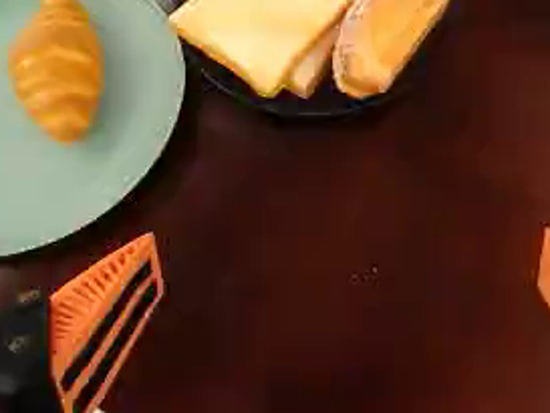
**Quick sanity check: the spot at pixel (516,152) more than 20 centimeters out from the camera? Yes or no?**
Yes.

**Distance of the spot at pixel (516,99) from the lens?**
36.6 centimeters.

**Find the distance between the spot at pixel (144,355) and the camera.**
36.1 centimeters.

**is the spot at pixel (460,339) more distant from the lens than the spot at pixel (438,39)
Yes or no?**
No.

